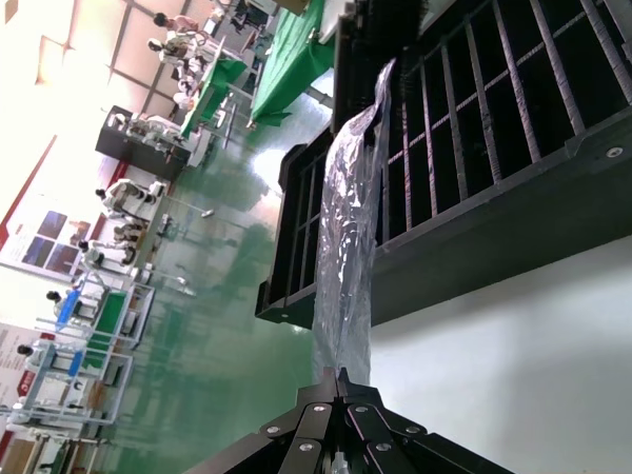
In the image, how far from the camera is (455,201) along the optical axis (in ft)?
1.51

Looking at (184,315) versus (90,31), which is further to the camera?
(90,31)

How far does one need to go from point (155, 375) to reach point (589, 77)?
5293mm

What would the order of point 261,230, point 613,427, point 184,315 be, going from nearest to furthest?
point 613,427 < point 261,230 < point 184,315

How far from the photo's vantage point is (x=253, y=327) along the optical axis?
10.021ft

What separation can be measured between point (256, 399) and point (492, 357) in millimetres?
2391

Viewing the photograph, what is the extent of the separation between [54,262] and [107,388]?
2329 millimetres

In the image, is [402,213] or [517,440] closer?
[517,440]

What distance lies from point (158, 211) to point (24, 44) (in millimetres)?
4775

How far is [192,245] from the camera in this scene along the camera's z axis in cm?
568.4

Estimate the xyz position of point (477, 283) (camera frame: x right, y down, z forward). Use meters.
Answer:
(0.199, 0.058, 0.507)

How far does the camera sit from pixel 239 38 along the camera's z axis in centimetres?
598.7

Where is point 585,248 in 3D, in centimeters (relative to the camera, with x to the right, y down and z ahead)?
(27.7, 1.1, 42.0)

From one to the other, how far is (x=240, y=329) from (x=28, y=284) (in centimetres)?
526.3

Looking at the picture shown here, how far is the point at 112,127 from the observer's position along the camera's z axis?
7.06 metres

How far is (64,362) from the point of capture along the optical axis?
234.38 inches

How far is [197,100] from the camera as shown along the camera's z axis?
5.51 metres

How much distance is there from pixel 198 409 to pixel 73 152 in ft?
19.85

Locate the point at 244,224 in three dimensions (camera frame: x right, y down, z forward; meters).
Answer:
(-0.705, -0.121, 4.119)

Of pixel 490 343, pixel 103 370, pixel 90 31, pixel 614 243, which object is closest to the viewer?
pixel 614 243

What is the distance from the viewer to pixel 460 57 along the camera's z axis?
0.53m

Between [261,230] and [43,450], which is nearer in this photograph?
[261,230]

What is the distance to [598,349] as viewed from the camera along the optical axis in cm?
38.1
